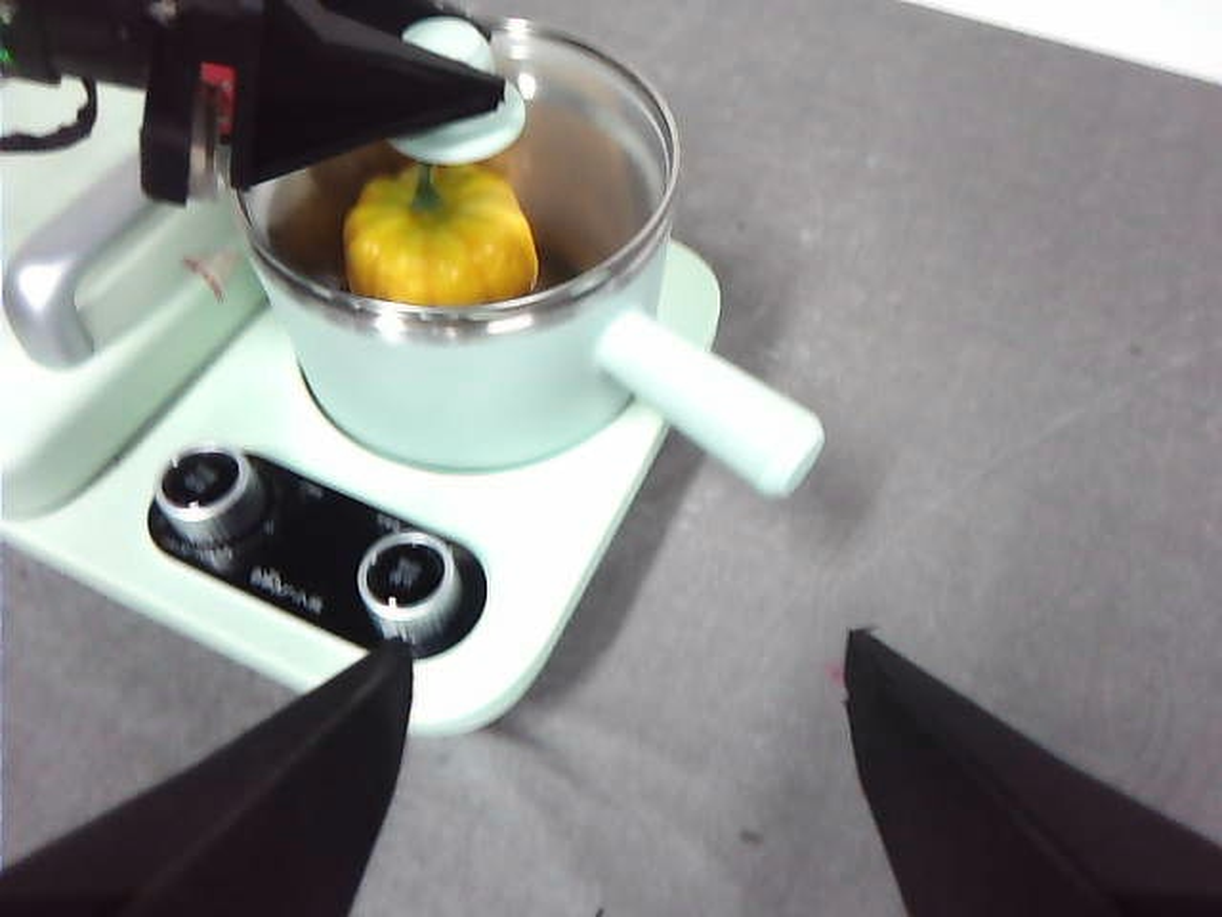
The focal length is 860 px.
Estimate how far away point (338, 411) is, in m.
0.338
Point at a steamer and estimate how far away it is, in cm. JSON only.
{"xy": [478, 363], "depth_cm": 28.4}
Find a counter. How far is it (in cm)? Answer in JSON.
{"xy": [995, 384], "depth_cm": 45.0}
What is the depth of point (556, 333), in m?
0.284
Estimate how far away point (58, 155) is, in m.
0.386
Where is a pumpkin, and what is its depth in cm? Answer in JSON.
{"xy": [442, 234], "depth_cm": 34.4}
